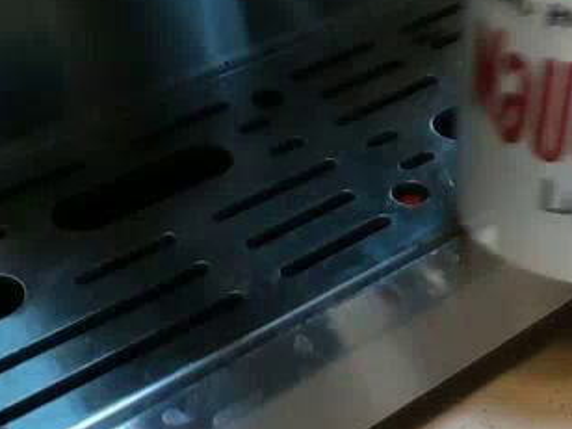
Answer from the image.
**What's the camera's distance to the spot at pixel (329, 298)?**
27.9cm

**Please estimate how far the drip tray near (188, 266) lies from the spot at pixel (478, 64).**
8.9cm

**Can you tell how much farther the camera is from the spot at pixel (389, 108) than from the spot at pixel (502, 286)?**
4.9cm

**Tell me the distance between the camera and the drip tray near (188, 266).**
29.0cm

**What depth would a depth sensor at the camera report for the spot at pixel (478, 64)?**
26.7cm

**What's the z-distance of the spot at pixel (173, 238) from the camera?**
30.1cm

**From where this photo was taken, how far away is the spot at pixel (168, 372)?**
26.1cm

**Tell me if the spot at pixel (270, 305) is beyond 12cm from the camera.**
yes

